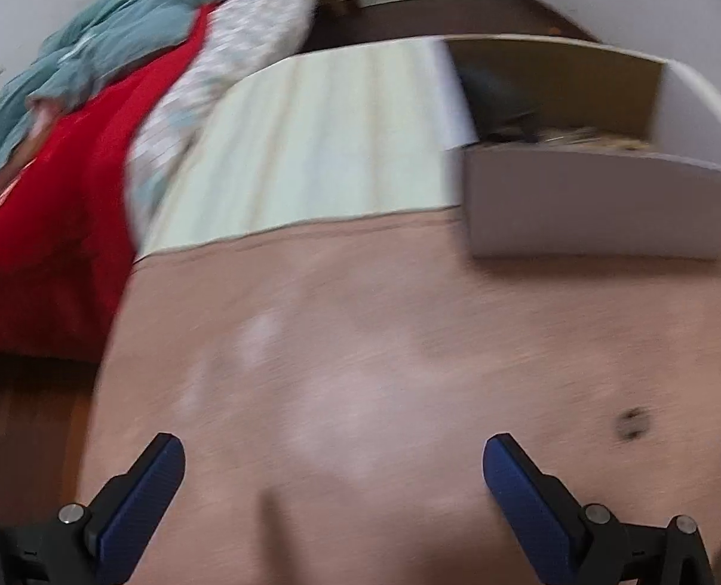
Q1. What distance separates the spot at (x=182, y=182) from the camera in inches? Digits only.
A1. 11

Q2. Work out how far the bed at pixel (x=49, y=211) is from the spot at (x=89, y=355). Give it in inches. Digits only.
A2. 12

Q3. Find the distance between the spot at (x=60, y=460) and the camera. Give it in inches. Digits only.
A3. 26

